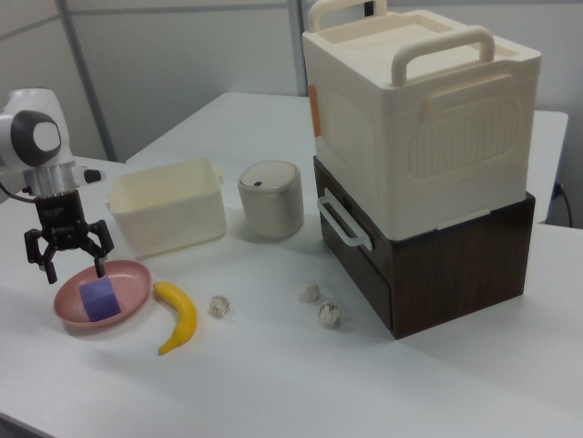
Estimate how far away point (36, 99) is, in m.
0.912
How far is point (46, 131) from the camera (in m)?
0.885
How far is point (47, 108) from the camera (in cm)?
92.7
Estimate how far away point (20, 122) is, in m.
0.844
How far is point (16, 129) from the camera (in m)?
0.838
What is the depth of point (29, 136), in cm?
84.9
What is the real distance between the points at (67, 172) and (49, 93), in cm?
13.6
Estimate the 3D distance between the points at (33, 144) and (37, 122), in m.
0.037
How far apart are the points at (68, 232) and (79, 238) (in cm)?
2.3
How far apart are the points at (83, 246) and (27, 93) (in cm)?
27.8
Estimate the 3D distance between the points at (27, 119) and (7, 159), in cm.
6.7
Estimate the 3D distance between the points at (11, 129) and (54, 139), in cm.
7.7
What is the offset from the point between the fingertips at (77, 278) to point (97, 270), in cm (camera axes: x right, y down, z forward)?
4.3, -1.7, -1.6
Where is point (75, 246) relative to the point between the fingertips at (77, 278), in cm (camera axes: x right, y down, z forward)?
0.6, -6.1, -2.7
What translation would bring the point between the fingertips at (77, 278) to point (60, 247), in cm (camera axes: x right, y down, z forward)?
-2.1, -5.9, -2.6
